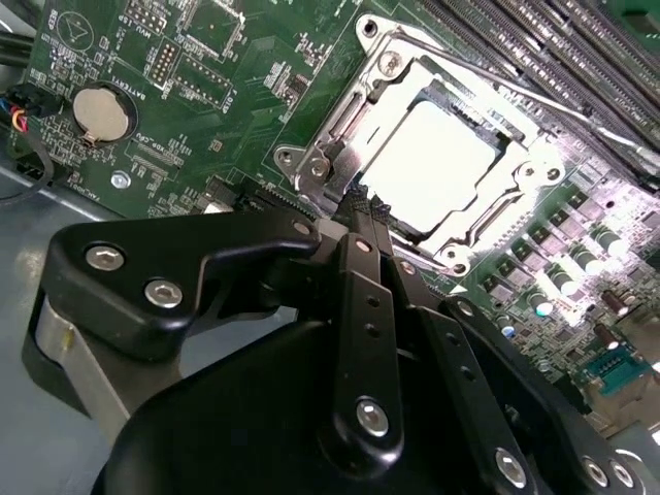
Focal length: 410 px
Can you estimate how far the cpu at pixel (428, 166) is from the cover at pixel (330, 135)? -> 3.9 cm
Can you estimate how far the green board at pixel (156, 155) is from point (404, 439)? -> 14.3 cm
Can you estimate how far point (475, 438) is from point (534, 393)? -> 3.4 cm
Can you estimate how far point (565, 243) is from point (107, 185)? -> 19.9 cm
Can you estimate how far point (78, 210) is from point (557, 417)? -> 18.1 cm
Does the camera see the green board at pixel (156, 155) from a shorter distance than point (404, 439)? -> Nope
